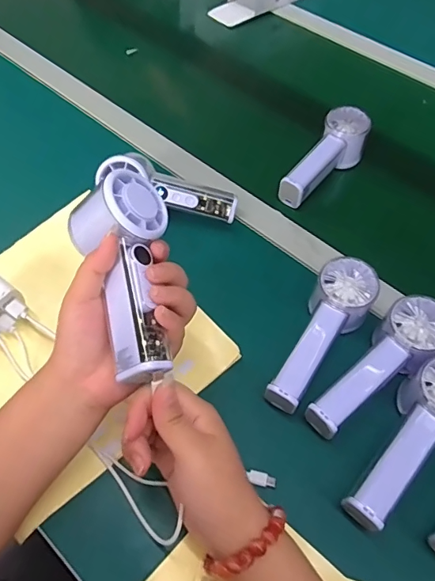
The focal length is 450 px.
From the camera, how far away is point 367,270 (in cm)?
41.8

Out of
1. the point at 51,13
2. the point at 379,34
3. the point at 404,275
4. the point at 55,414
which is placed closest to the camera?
the point at 55,414

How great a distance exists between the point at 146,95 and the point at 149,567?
61.27 inches

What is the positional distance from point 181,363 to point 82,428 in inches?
4.77

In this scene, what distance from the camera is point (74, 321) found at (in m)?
0.317

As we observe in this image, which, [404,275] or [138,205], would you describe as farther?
[404,275]

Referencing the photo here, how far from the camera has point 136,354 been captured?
29.8 cm

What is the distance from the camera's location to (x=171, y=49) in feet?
4.888

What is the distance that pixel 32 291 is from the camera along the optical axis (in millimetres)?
470

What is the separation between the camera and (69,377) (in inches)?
12.47

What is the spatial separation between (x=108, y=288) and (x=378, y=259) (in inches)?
19.25

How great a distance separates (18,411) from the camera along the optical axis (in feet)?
1.040

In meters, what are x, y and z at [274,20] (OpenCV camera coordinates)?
(0.107, -0.509, 0.843)

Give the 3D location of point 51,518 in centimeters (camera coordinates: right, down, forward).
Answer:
(-12.9, 17.8, 34.9)

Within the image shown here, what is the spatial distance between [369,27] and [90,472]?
1.073 metres

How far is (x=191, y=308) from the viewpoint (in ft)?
1.113

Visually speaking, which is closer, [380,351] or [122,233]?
[122,233]

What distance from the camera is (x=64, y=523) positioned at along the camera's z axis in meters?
0.348

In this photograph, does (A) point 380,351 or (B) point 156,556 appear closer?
(B) point 156,556

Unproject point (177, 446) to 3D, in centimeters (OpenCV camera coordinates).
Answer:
(-2.5, 9.8, 28.0)

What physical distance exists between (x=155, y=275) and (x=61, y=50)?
4.516ft

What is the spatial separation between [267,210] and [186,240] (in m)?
0.113

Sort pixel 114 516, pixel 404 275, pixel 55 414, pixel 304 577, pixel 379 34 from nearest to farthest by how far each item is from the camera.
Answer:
pixel 304 577 → pixel 55 414 → pixel 114 516 → pixel 404 275 → pixel 379 34
